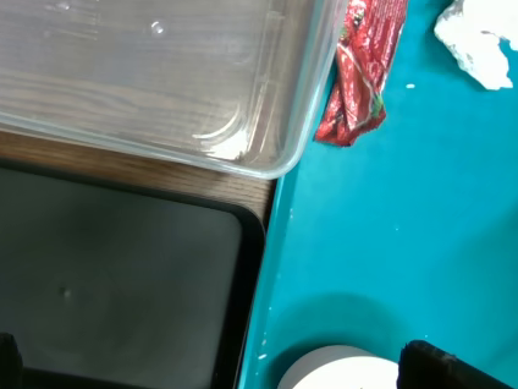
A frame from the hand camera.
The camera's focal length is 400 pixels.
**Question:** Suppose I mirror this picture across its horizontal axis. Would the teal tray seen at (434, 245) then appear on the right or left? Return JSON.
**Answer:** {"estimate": "right"}

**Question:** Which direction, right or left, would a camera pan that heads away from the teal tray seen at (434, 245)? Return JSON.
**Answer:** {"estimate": "left"}

